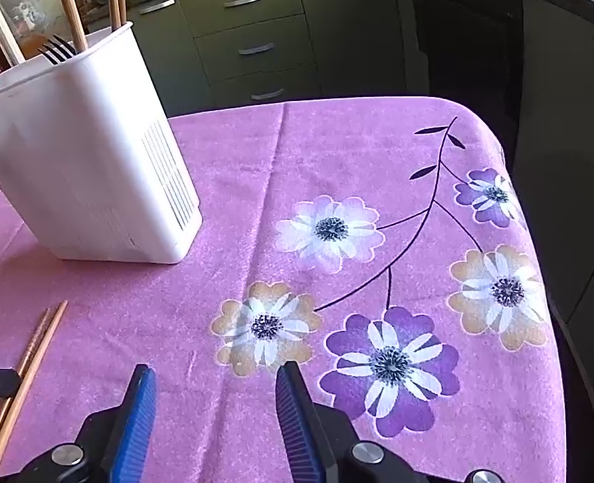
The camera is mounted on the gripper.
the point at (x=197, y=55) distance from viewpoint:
156.5 cm
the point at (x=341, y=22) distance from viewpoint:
153.6 cm
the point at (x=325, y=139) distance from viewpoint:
36.1 cm
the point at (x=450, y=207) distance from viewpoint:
27.5 cm
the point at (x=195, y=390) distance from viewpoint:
20.2 cm
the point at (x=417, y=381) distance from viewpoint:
19.0 cm
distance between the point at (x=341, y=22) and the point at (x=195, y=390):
168.3 cm
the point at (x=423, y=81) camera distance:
155.3 cm
